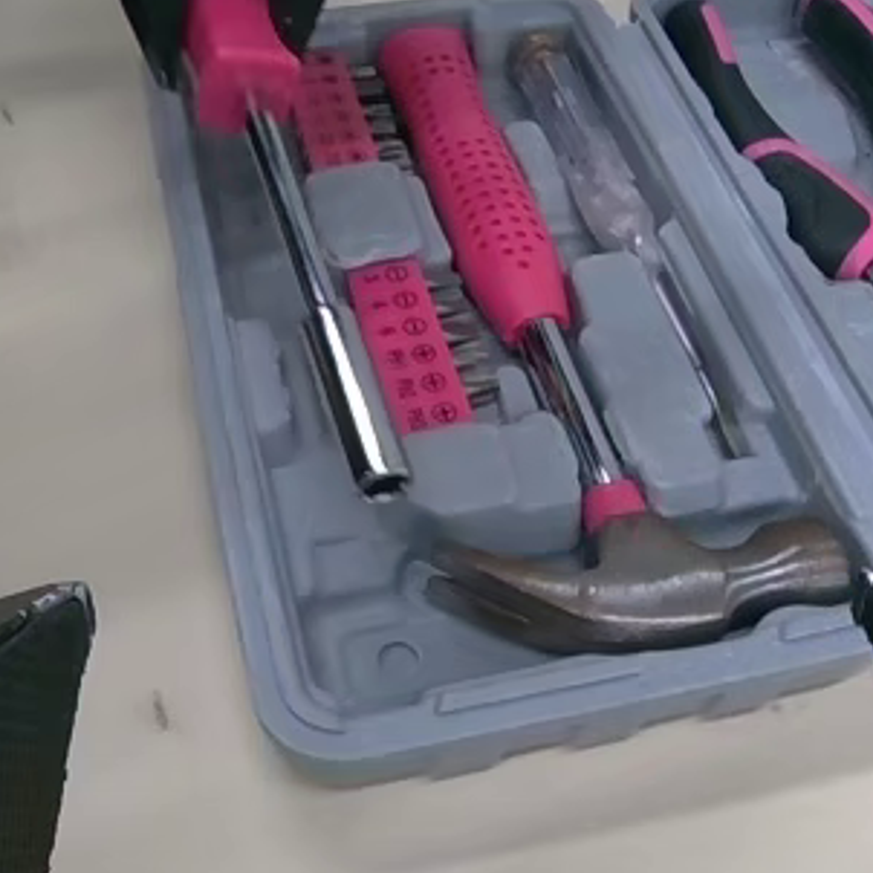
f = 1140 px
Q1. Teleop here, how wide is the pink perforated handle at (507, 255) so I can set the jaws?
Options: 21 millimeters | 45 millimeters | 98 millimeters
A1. 21 millimeters

